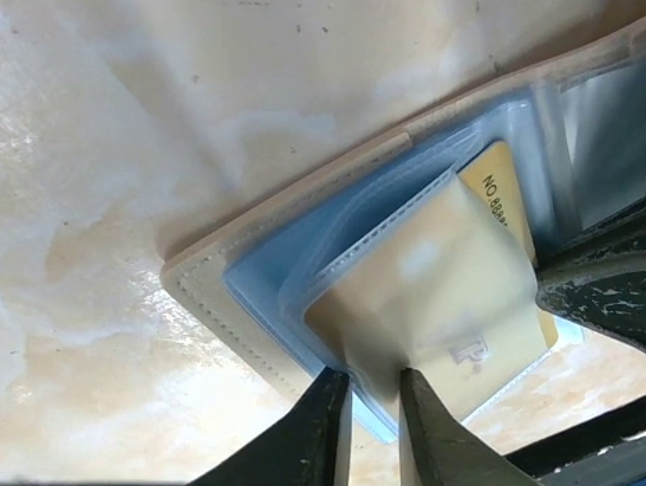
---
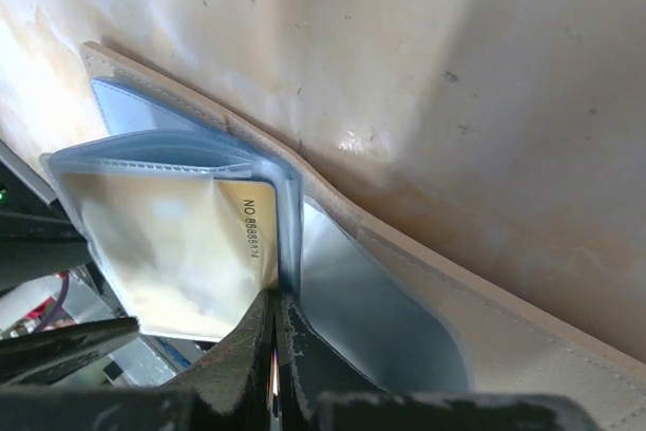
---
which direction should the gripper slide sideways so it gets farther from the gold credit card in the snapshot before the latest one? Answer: left
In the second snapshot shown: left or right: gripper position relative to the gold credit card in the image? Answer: right
